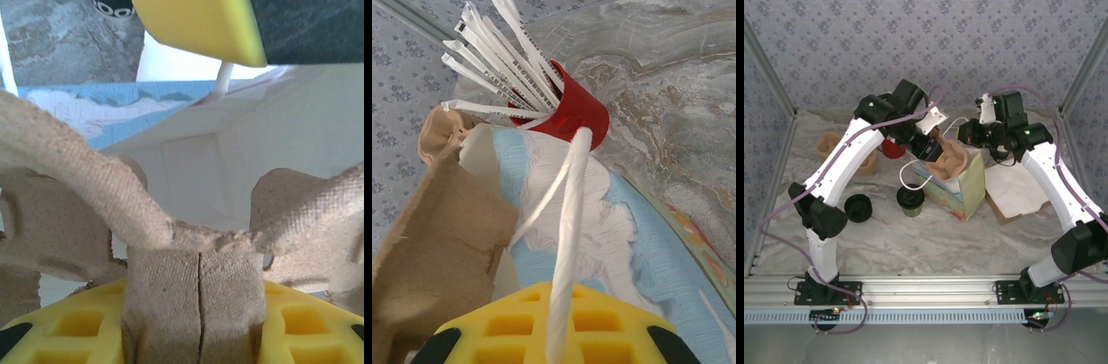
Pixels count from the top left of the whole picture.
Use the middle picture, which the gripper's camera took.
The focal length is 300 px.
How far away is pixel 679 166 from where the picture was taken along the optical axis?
0.361m

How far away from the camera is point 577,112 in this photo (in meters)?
0.375

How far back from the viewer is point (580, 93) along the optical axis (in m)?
0.376

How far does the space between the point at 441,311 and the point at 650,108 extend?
370 millimetres

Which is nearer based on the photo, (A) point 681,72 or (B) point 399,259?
(B) point 399,259

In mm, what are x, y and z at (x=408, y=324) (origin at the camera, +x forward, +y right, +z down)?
(106, -53, 52)

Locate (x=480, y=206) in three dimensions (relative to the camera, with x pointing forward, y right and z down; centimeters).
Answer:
(13.7, -3.4, 1.1)

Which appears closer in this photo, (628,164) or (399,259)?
(399,259)

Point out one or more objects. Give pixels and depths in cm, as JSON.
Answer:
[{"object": "red cup", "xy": [571, 114], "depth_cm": 36.7}]

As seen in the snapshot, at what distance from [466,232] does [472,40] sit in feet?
1.033

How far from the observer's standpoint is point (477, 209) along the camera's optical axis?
135mm

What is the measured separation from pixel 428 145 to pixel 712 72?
0.454m

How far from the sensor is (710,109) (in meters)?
0.354

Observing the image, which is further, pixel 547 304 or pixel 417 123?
pixel 417 123

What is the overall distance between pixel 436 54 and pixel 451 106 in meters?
0.490

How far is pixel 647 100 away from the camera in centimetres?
40.7

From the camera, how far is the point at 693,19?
15.52 inches

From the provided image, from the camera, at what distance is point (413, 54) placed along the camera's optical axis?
0.716 metres
